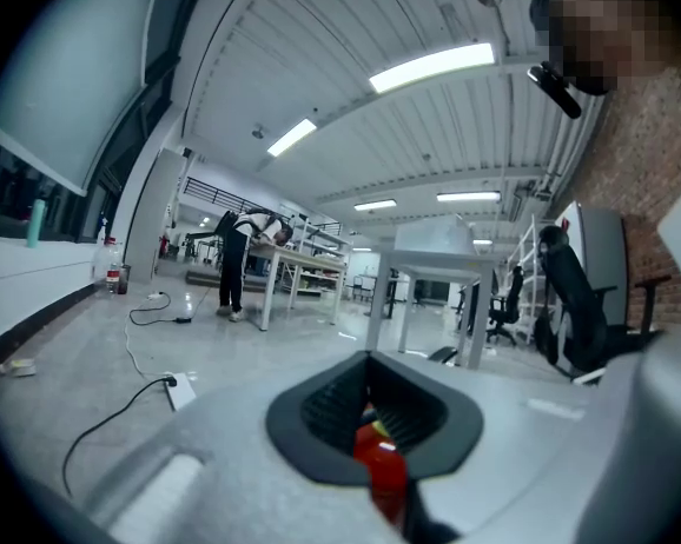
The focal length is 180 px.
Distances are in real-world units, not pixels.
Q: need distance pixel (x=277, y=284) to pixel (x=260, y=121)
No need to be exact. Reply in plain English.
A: The direct distance between pixel (x=277, y=284) and pixel (x=260, y=121) works out to 3.4 m.
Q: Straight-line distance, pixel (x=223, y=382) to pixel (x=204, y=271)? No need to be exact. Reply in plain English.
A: The distance from pixel (x=223, y=382) to pixel (x=204, y=271) is 3.0 m.
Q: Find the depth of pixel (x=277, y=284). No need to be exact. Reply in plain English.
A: Pixel (x=277, y=284) has a depth from the camera of 4.3 m.
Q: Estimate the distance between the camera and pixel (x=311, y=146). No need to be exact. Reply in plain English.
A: Relative to the camera, pixel (x=311, y=146) sits at a depth of 2.7 m.
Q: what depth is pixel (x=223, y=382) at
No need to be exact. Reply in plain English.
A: In this image, the depth of pixel (x=223, y=382) is roughly 0.7 m.
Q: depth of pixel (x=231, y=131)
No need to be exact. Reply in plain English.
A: Pixel (x=231, y=131) sits 2.4 m from the camera.
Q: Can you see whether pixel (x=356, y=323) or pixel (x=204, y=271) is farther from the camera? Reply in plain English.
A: Of the two, pixel (x=356, y=323) and pixel (x=204, y=271), the farther is pixel (x=204, y=271).
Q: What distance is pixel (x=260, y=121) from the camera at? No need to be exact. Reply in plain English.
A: Relative to the camera, pixel (x=260, y=121) sits at a depth of 2.2 m.
